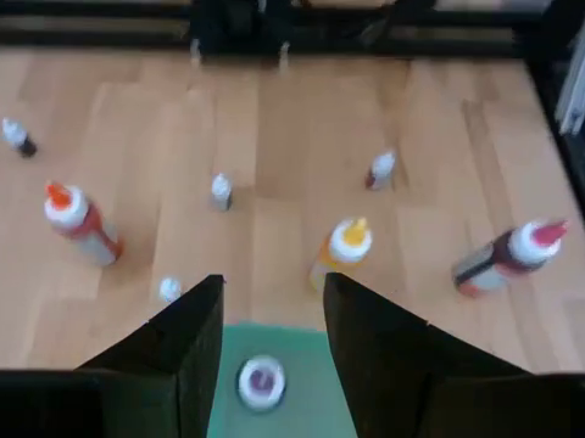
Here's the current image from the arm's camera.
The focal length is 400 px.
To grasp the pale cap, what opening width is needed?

0.037 meters

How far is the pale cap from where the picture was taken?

0.305 meters

